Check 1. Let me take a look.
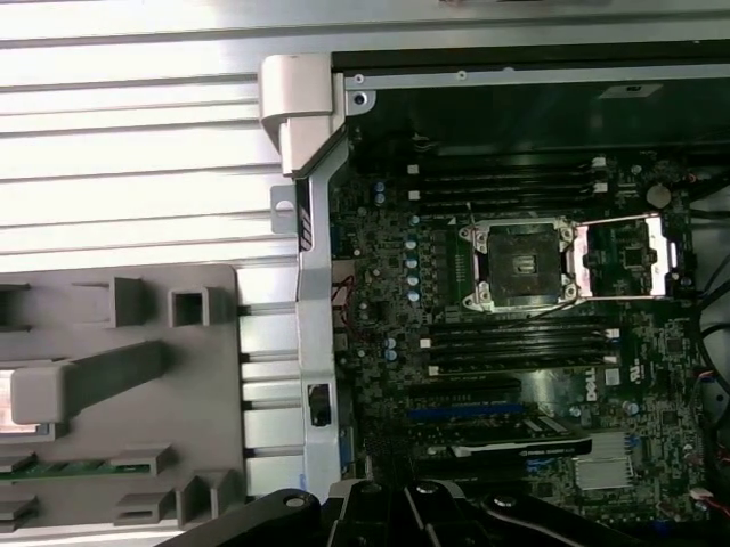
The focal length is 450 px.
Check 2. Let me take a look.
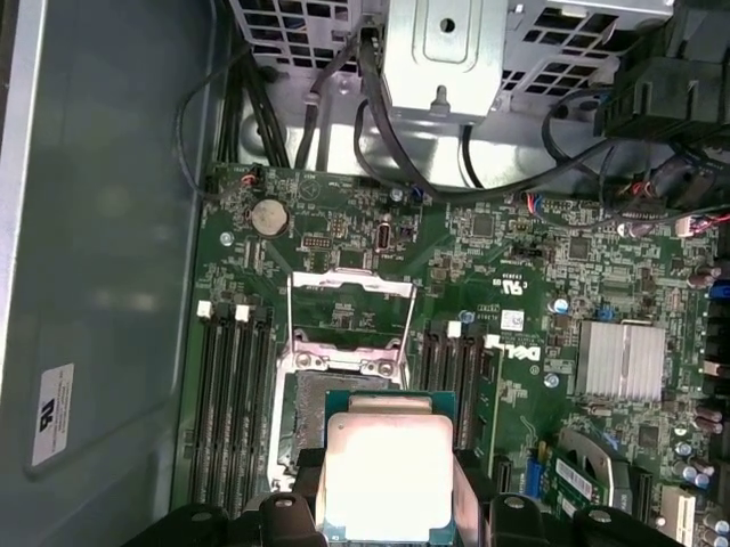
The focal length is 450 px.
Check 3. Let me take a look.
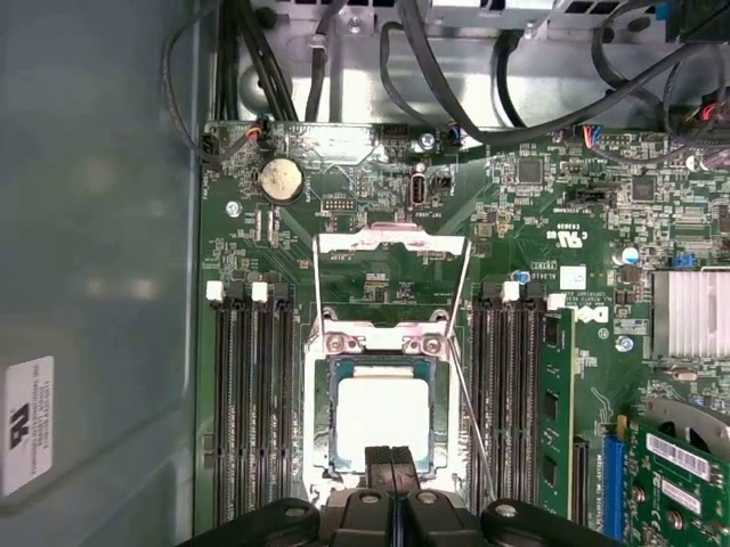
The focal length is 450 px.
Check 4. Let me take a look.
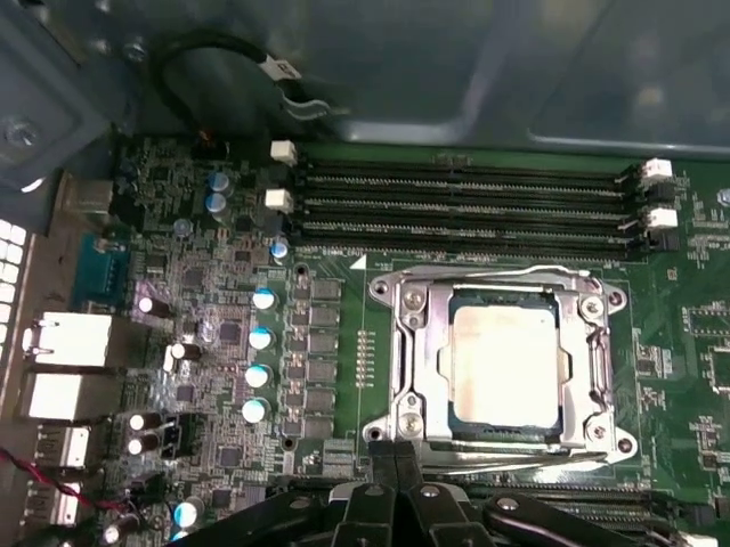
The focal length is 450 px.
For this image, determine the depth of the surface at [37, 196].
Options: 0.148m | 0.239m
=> 0.148m
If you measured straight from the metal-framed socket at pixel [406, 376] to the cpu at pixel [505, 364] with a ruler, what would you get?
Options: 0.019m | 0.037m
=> 0.037m
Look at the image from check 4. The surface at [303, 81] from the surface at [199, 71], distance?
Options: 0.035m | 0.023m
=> 0.035m
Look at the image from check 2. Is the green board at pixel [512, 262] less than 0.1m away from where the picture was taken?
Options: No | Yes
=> No
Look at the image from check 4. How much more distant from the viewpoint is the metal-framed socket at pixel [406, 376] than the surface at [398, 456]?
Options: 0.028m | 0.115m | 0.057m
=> 0.028m
